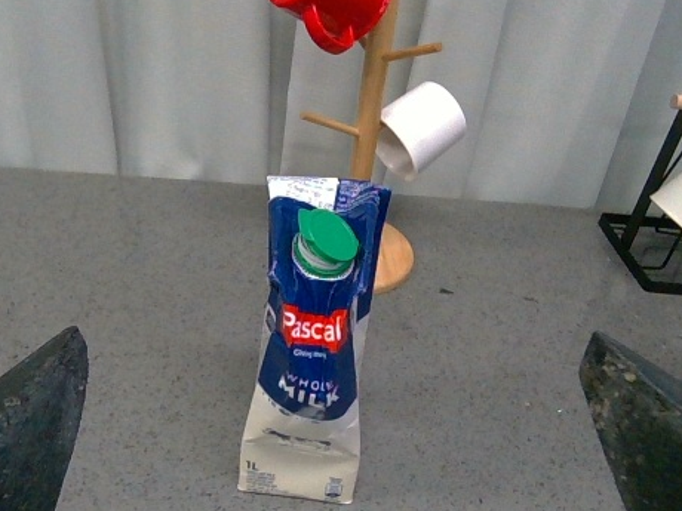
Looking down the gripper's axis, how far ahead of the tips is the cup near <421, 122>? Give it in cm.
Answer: About 42 centimetres along the axis.
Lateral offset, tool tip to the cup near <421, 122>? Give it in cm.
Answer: For the cup near <421, 122>: 12 centimetres to the right.
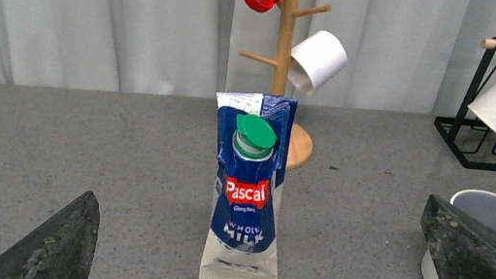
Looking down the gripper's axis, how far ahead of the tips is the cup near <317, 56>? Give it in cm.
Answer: About 42 centimetres along the axis.
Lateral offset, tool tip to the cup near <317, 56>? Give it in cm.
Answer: For the cup near <317, 56>: 12 centimetres to the right.
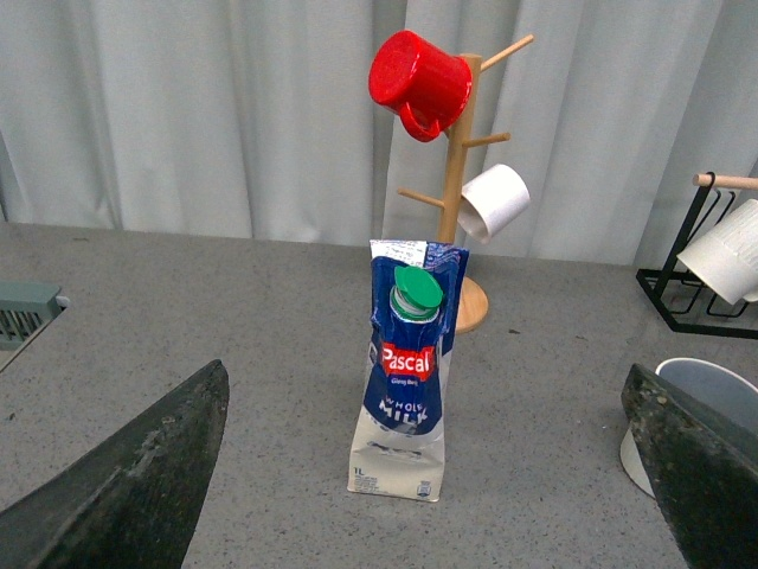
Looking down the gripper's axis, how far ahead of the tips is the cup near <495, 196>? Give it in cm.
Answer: About 42 centimetres along the axis.
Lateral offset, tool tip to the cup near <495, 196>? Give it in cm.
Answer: For the cup near <495, 196>: 12 centimetres to the right.
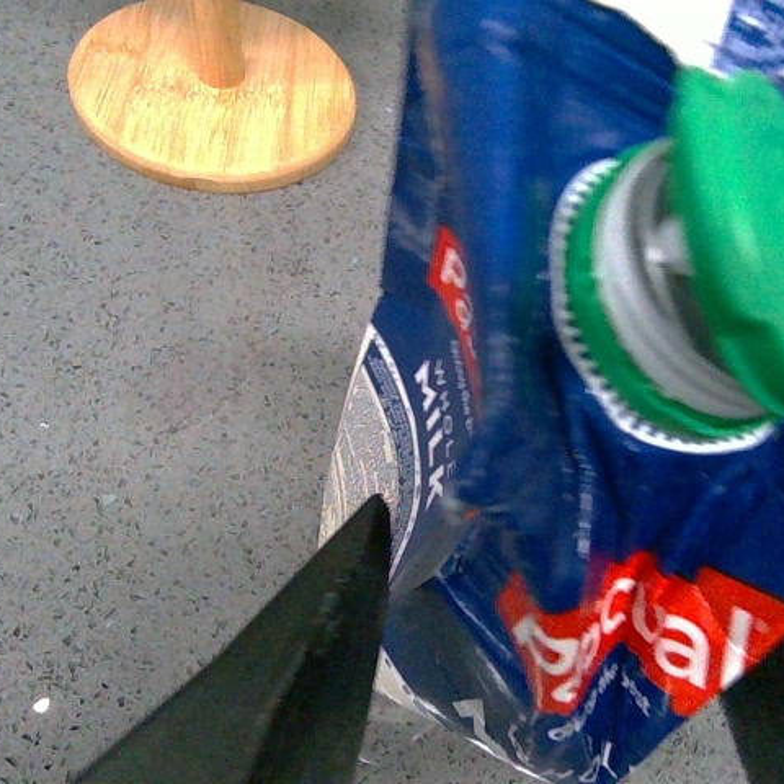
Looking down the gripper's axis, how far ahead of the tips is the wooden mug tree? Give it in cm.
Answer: About 26 centimetres along the axis.
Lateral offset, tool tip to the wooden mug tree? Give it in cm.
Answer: For the wooden mug tree: 13 centimetres to the left.
